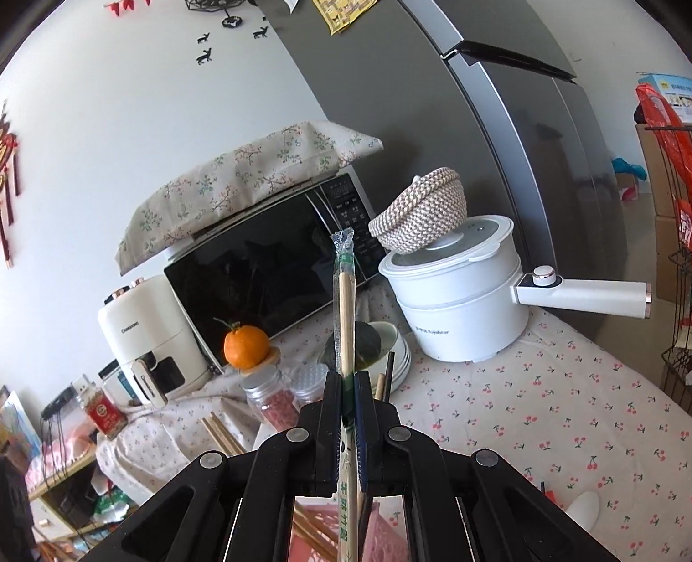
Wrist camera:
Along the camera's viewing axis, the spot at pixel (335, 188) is 59cm out.
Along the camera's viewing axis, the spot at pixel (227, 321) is 53cm out.
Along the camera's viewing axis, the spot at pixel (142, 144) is 69cm out.
